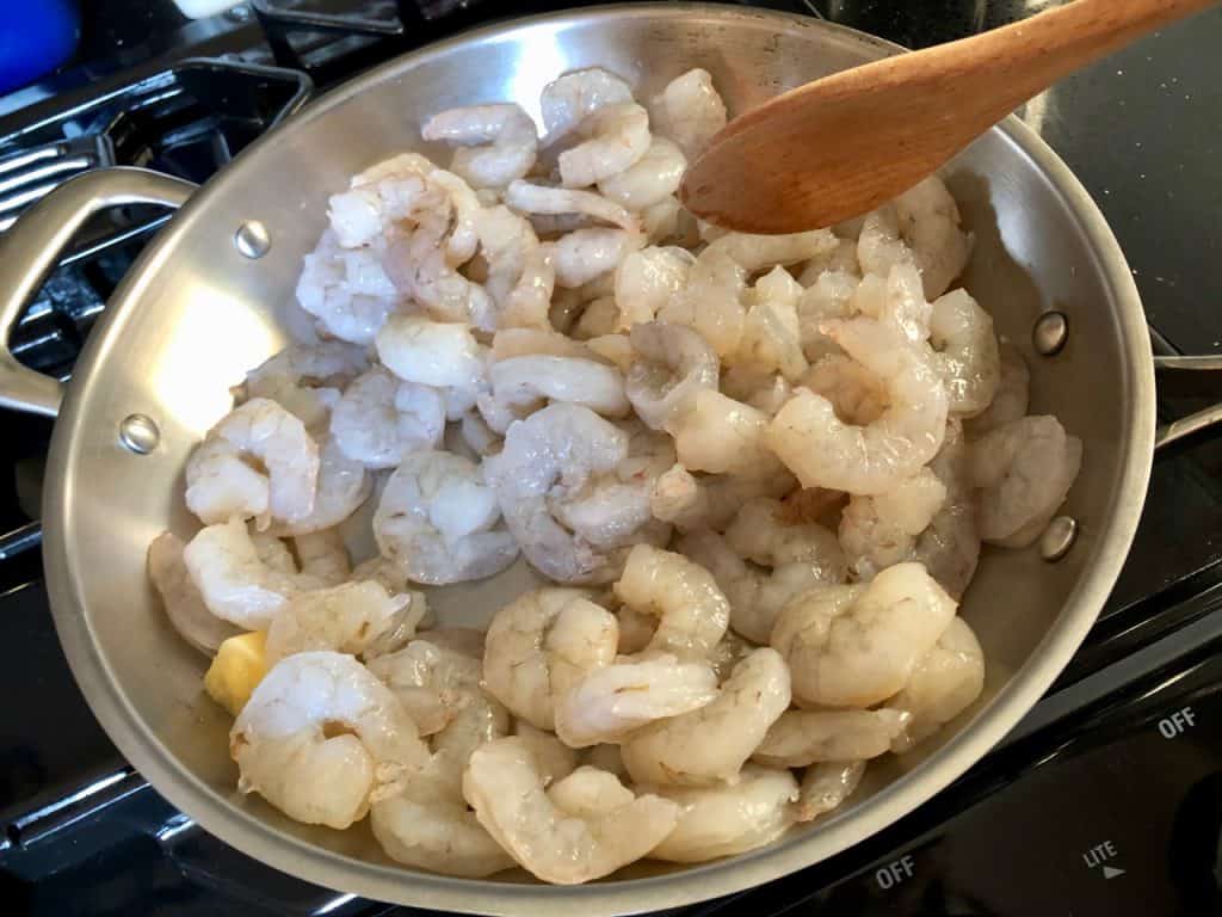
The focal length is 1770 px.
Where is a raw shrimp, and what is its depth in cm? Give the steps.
Pixel: (554, 825)
Opposite edges: (463, 783), (652, 848)
Apparent size = √((652 − 463)² + (848 − 783)²) = 200 px
Physical size ≈ 5.3 cm
Depth = focal length × physical size ÷ apparent size = 1770 × 5.3 ÷ 200 = 46.9 cm
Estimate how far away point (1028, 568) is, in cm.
54.6
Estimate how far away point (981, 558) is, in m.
0.56
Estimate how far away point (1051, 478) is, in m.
0.53
